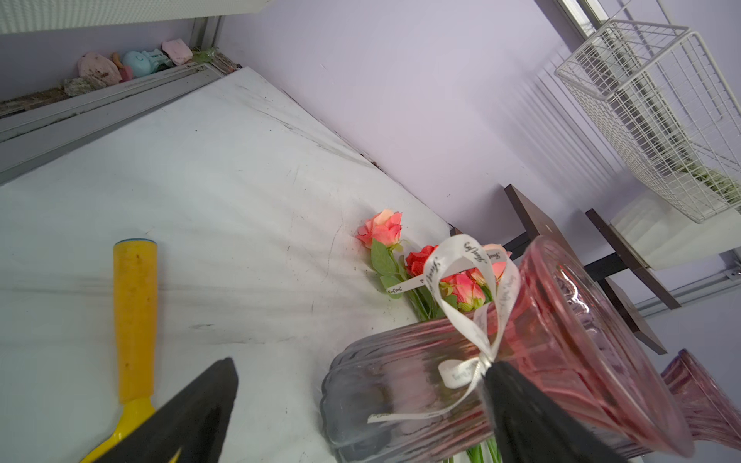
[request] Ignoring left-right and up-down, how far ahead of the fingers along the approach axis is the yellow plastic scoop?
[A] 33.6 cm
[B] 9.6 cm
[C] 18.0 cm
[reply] B
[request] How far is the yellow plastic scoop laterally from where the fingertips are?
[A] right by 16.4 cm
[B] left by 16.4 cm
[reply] B
